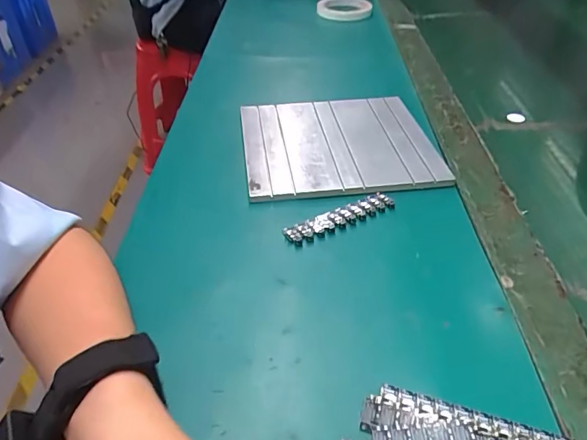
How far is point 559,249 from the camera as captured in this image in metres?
0.39

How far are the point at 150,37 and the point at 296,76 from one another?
2.656ft

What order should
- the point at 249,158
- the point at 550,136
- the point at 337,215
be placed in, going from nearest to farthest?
the point at 337,215, the point at 249,158, the point at 550,136

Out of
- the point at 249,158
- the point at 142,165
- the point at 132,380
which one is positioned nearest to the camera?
the point at 132,380

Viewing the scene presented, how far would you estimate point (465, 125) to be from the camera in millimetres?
532

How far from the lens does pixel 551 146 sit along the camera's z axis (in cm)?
54.0

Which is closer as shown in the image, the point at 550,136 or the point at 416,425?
the point at 416,425

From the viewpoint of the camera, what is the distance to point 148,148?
1635 millimetres

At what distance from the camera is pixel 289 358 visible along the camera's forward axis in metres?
0.30

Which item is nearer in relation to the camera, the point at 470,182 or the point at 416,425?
the point at 416,425

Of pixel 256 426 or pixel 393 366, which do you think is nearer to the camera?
pixel 256 426

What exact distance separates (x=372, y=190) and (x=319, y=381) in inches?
7.93

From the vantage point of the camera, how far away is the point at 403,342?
313mm

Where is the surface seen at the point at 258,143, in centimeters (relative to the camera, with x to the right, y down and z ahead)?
(-3.8, -8.3, 49.1)

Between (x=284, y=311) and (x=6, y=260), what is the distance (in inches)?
7.04

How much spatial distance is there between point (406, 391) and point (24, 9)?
8.711 ft

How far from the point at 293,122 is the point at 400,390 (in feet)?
1.11

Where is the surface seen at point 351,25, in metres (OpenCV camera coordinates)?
(0.109, -0.368, 0.861)

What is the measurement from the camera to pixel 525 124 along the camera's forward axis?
556 mm

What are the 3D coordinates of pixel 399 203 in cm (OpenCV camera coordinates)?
(10.0, -1.5, 42.9)

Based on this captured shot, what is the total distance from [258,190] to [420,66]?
1.203ft

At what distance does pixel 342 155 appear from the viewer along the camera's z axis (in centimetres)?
48.1

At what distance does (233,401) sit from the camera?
0.28m
